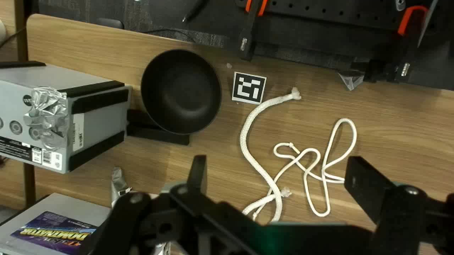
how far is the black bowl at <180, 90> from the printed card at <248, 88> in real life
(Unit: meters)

0.154 m

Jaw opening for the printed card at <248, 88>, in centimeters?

6.7 cm

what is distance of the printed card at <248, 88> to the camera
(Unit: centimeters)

54.4 cm

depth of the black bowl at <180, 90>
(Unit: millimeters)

582 mm

